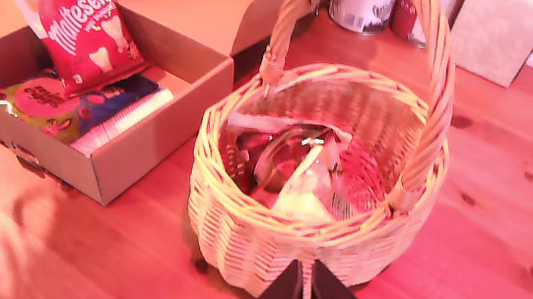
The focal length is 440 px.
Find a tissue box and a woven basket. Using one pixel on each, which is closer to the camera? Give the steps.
Tissue box: at (501, 23), depth ≈ 61.0 cm
Woven basket: at (396, 158), depth ≈ 45.8 cm
Compare the depths: 45.8 < 61.0
Closer: woven basket
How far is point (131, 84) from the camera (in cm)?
53.5
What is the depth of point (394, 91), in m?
0.410
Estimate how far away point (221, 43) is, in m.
0.519
